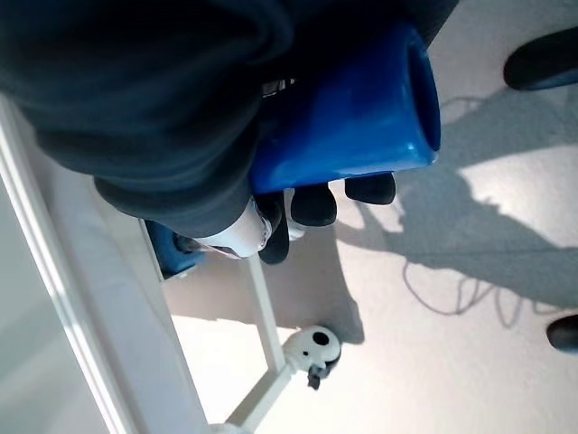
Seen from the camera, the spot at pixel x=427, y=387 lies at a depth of 63.8 centimeters.
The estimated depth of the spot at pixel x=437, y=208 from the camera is 51.7 centimeters.
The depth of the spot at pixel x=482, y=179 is 47.1 centimeters.
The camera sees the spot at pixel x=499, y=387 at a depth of 56.3 centimeters.
